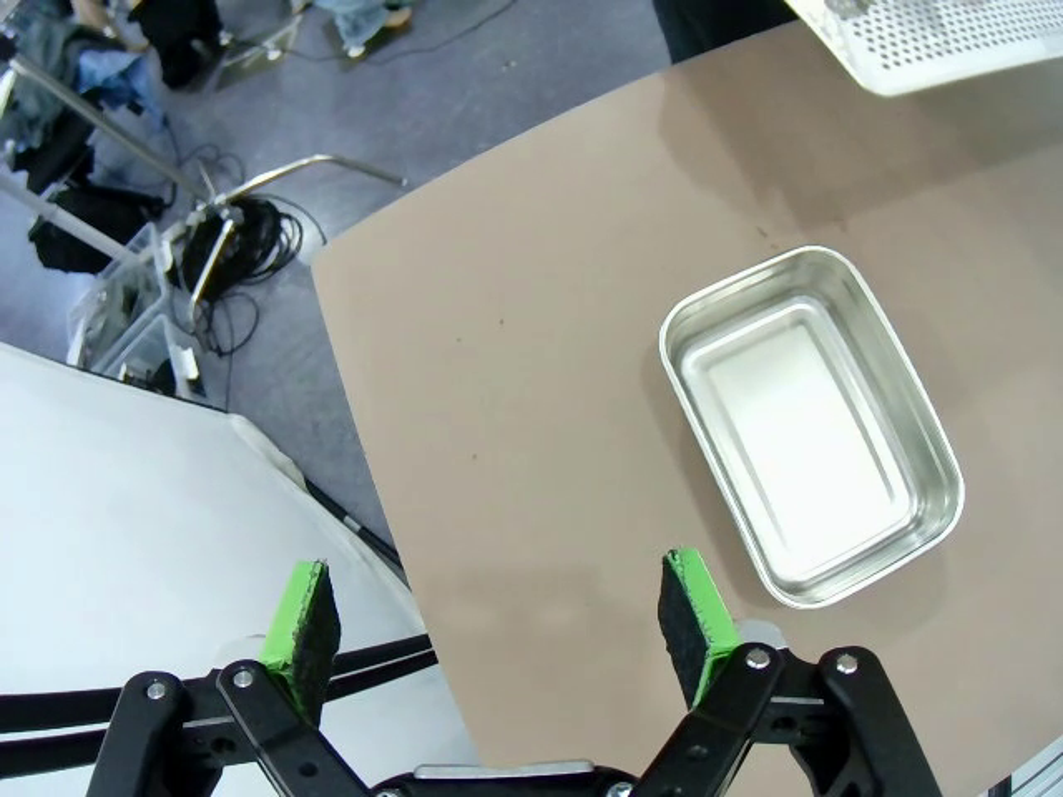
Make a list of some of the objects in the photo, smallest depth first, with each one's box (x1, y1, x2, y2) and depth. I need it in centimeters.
1. silver metal tray: [659, 247, 963, 608]; 33.2 cm
2. clear plastic bin: [96, 314, 218, 405]; 163.0 cm
3. coiled black cable: [179, 198, 304, 302]; 165.0 cm
4. clear plastic bin: [66, 222, 174, 372]; 169.8 cm
5. black bag: [28, 186, 164, 274]; 176.2 cm
6. black bag: [130, 0, 223, 88]; 178.7 cm

